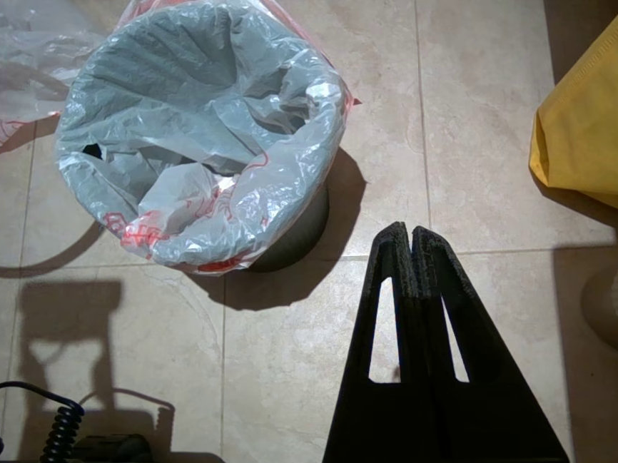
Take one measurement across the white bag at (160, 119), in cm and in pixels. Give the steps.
Actual span ≈ 26.8 cm
Edge pixels: (69, 96), (331, 163)
Span in pixels = sqrt((331 - 69)^2 + (163 - 96)^2) = 270 px
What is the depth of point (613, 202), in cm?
63.9
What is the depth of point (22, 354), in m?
0.652
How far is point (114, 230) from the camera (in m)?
0.413
